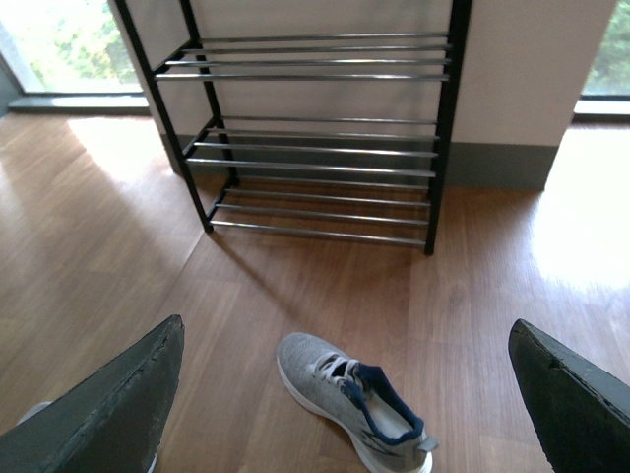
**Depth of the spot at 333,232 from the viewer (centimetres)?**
It's roughly 83.6 centimetres from the lens.

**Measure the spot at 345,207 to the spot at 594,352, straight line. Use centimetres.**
Around 53.3 centimetres.

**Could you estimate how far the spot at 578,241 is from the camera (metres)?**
0.766 metres from the camera.

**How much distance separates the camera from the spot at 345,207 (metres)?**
It's roughly 0.901 metres from the lens.

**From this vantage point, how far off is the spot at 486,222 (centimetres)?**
Close to 81.9 centimetres.

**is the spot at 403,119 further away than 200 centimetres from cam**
nope

